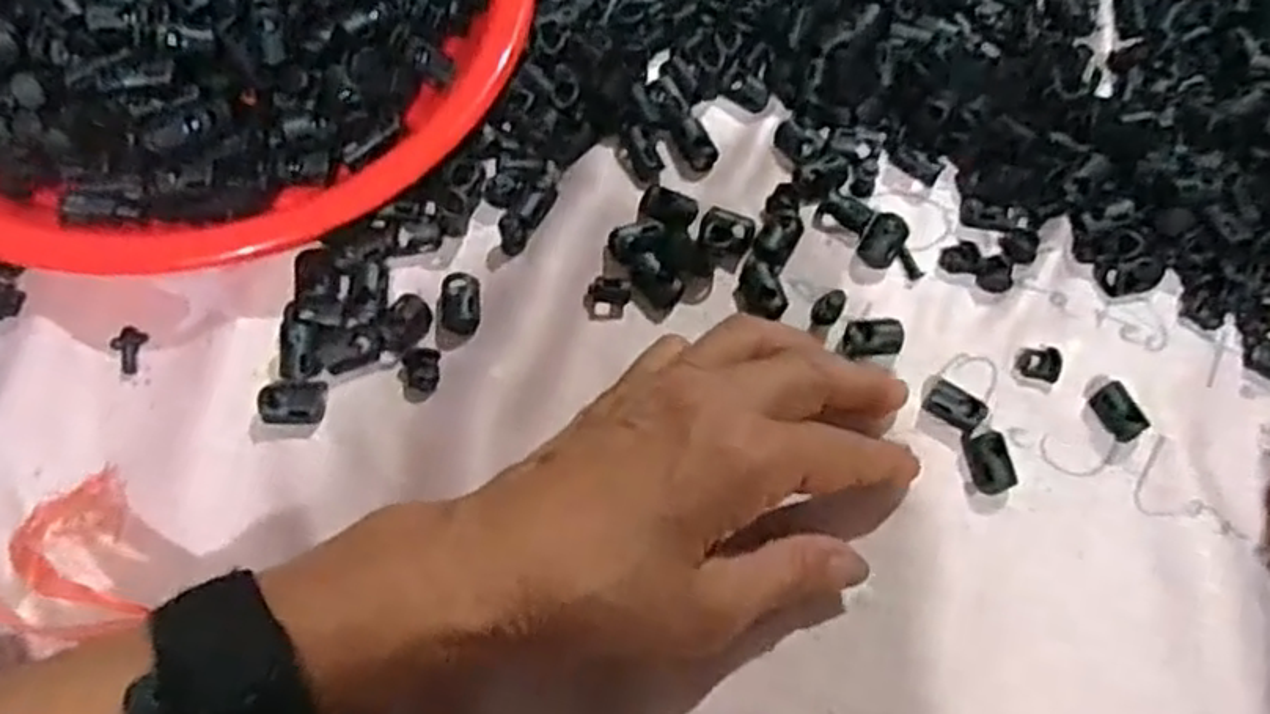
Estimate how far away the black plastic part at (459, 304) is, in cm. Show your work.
Endpoints: (459, 271), (459, 336)
Real size ≈ 2.3 cm
Size in the image = 336 - 271 = 65 px
Focal length ≈ 970 px
Depth = focal length * real size / size in the image = 970 * 2.3 / 65 = 34.3 cm
